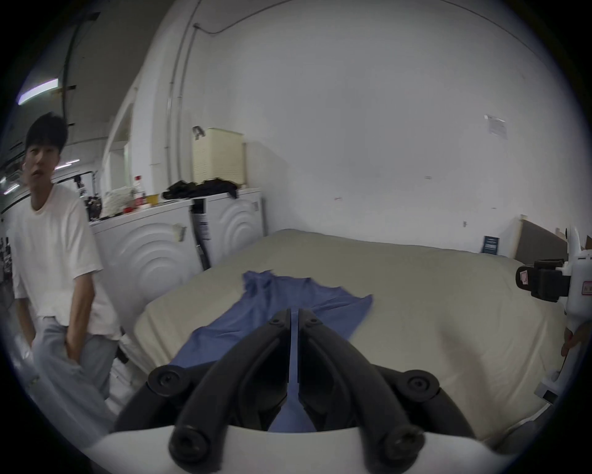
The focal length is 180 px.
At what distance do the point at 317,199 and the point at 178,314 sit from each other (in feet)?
3.693

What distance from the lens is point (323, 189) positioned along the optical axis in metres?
1.235

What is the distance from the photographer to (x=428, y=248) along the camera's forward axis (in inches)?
40.63

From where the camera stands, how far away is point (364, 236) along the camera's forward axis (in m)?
1.203

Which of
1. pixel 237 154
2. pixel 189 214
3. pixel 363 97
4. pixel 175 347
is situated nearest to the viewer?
pixel 175 347

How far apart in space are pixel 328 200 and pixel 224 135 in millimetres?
940

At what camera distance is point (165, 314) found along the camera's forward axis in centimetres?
48.0

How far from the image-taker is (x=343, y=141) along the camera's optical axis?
1062 millimetres

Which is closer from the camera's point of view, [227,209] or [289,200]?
[227,209]

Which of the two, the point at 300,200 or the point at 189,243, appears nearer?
the point at 189,243

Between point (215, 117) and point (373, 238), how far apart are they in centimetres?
191.0

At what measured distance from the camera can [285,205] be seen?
1.413 metres

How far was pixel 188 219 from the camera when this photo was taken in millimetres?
786

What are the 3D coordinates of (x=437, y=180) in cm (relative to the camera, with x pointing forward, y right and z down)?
(86.4, 92.4, -38.0)

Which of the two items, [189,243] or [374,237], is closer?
[189,243]

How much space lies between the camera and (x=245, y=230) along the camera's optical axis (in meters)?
1.220

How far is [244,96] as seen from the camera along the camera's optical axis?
122.6cm

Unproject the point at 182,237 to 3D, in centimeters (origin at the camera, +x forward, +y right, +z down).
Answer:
(75.3, -57.1, -0.2)

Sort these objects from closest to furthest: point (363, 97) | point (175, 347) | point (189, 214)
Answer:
1. point (175, 347)
2. point (189, 214)
3. point (363, 97)

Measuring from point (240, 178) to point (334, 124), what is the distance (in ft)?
2.831

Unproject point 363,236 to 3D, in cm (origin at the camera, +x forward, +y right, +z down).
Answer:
(120.6, 49.0, -0.7)

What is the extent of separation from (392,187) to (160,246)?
137.0 centimetres

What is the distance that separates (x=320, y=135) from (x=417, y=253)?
3.478 ft
